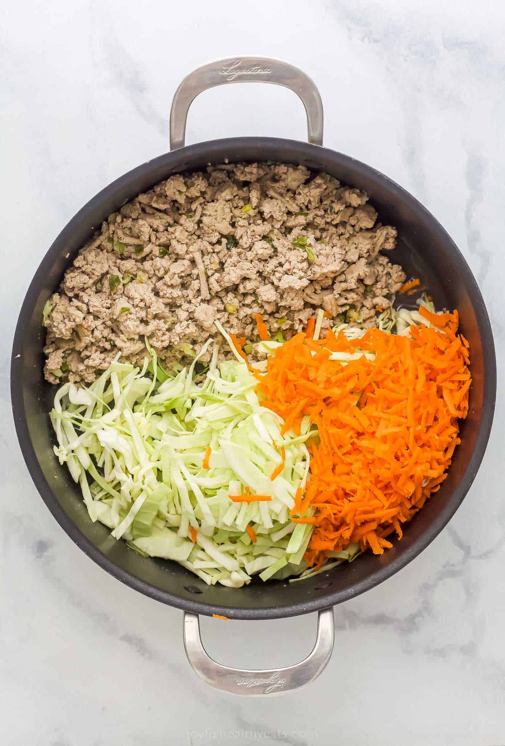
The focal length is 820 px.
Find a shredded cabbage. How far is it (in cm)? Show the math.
Position in the image: (169, 473)
Endpoints: (62, 386), (306, 545)
Size in pixels = sqrt((306 - 62)^2 + (545 - 386)^2) = 291 px
Real size: about 19.3 cm
Depth = focal length * real size / size in pixels = 820 * 19.3 / 291 = 54.4 cm
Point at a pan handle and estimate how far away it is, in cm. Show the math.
Position in the image: (243, 76)
Endpoints: (176, 92), (316, 88)
Size in pixels = sqrt((316 - 176)^2 + (92 - 88)^2) = 140 px
Real size: about 8.5 cm
Depth = focal length * real size / size in pixels = 820 * 8.5 / 140 = 49.8 cm
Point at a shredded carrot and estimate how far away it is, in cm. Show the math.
Position in the image: (371, 427)
Endpoints: (320, 561), (421, 308)
Size in pixels = sqrt((421 - 320)^2 + (561 - 308)^2) = 272 px
Real size: about 17.3 cm
Depth = focal length * real size / size in pixels = 820 * 17.3 / 272 = 52.2 cm
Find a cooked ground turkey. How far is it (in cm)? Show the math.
Position in the image: (218, 265)
Endpoints: (51, 312), (391, 226)
Size in pixels = sqrt((391 - 51)^2 + (312 - 226)^2) = 351 px
Real size: about 23.3 cm
Depth = focal length * real size / size in pixels = 820 * 23.3 / 351 = 54.4 cm
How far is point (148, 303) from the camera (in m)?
0.538
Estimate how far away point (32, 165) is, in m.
0.577
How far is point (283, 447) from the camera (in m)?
0.532
